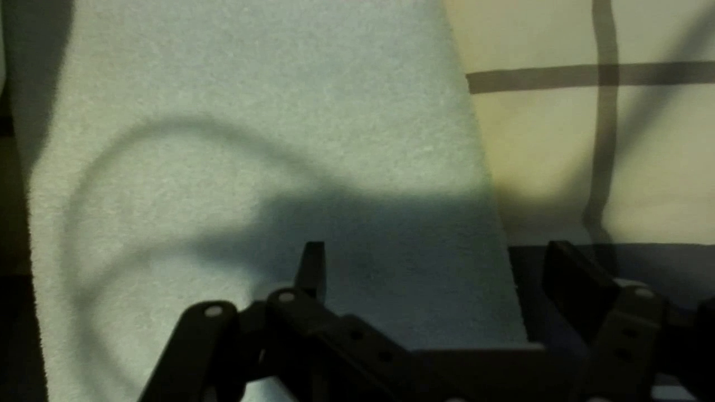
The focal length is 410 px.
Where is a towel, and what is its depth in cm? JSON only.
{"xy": [242, 129], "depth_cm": 17.6}
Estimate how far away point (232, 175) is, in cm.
17.6
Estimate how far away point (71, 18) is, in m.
0.184
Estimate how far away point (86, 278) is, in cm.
18.2
